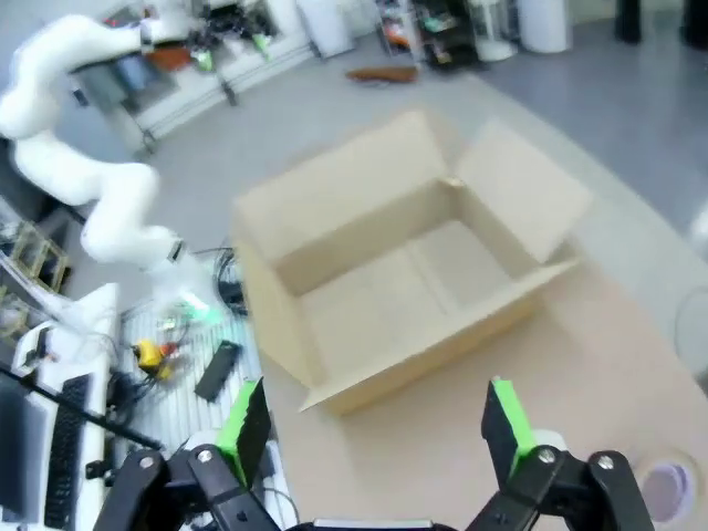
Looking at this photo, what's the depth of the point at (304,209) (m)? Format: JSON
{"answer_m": 0.644}

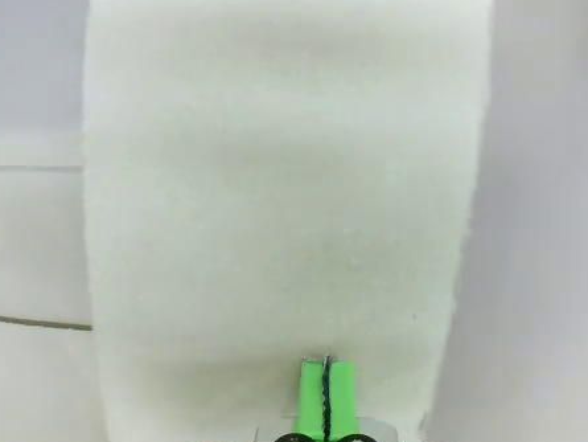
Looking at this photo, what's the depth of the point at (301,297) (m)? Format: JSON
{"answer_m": 0.135}

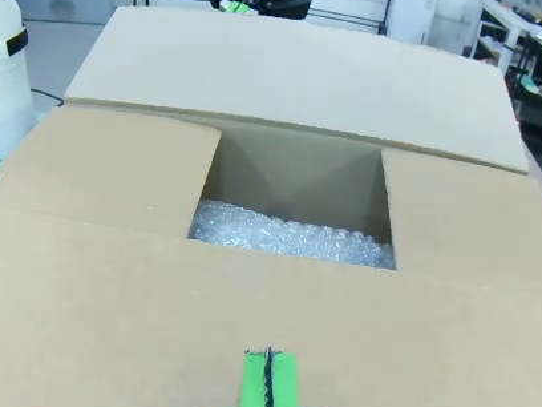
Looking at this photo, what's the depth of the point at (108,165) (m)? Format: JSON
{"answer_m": 0.267}

